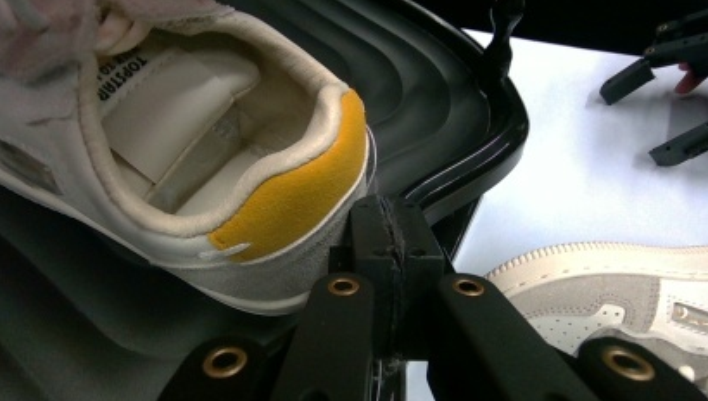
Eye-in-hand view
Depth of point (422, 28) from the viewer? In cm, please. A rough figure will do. From where the picture was taken, point (422, 28) is about 23 cm away.
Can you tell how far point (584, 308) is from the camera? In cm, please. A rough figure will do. In camera coordinates, point (584, 308) has a depth of 18 cm.
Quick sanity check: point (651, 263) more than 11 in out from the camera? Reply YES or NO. NO.
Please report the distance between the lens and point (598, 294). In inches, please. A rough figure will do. From the lens, point (598, 294) is about 7 in away.
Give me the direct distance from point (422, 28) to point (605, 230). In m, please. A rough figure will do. In the real scene, point (422, 28) and point (605, 230) are separated by 0.20 m, point to point.
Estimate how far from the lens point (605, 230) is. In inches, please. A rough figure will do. The range from the camera to point (605, 230) is 11 in.
